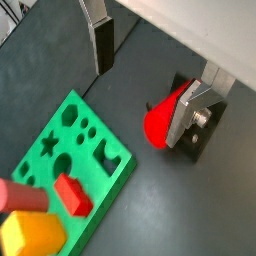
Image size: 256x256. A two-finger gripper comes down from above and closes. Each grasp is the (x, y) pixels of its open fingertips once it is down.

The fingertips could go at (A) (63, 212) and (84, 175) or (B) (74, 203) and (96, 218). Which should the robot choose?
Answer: A

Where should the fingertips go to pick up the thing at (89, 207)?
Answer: [[65, 211], [85, 181]]

